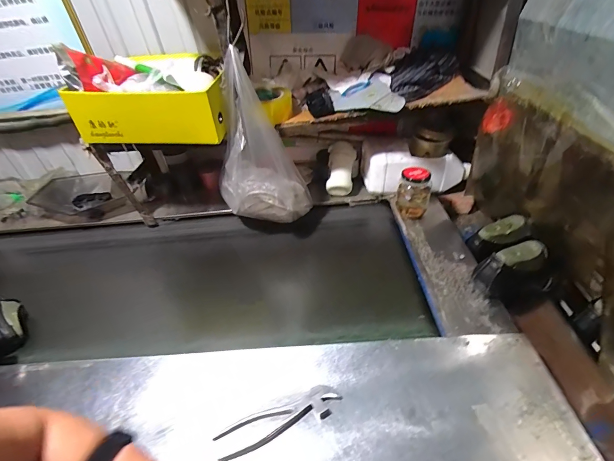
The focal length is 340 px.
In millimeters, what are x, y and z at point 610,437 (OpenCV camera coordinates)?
(470, 320, 526)

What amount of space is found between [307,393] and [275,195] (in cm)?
43.6

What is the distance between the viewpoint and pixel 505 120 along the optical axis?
791 millimetres

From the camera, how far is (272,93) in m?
0.876

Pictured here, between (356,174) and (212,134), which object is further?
(356,174)

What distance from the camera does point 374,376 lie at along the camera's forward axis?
0.557 m

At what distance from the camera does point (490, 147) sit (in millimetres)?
864

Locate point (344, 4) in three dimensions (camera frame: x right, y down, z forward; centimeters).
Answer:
(10.0, -59.8, 90.1)

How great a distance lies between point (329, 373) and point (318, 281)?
1.133ft

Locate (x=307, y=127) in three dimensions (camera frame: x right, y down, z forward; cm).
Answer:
(0.1, -25.2, 83.4)

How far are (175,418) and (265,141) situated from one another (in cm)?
59.7

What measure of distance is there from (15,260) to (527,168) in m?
1.338

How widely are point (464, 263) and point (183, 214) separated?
2.515 feet

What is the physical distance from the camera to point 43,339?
76.1cm

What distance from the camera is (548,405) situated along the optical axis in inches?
19.63

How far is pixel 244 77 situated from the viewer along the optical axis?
719mm

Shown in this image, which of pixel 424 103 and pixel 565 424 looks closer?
pixel 565 424

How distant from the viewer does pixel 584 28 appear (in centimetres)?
54.2

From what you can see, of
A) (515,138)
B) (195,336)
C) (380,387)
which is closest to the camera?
(380,387)

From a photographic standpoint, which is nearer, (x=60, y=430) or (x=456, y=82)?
(x=60, y=430)

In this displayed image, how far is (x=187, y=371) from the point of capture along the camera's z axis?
1.935ft

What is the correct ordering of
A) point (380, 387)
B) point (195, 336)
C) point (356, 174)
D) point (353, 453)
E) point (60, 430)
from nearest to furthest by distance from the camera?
1. point (60, 430)
2. point (353, 453)
3. point (380, 387)
4. point (195, 336)
5. point (356, 174)

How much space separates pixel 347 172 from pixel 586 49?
1.818 ft
